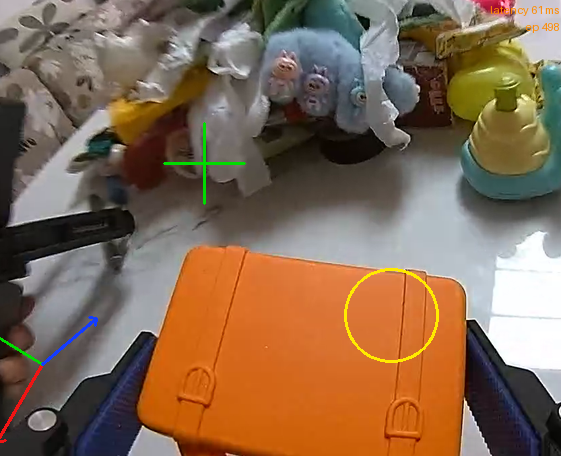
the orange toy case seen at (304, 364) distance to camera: 92 millimetres
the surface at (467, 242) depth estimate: 197 millimetres
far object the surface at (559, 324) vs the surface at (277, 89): The surface at (277, 89)
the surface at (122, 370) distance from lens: 91 millimetres
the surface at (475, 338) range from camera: 97 millimetres
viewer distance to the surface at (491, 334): 158 millimetres
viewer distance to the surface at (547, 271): 166 millimetres
